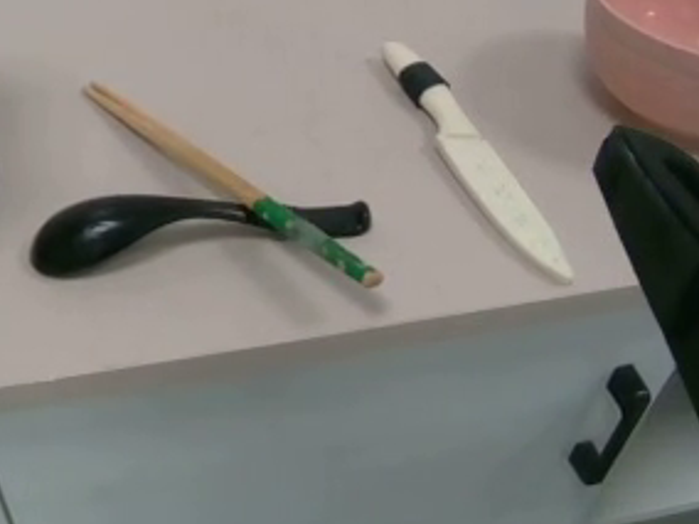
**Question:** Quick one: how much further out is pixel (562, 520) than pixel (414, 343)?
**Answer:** 27.1 centimetres

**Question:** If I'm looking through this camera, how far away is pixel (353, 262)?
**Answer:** 34.5 centimetres

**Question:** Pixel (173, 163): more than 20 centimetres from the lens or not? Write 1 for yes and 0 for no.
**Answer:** 1

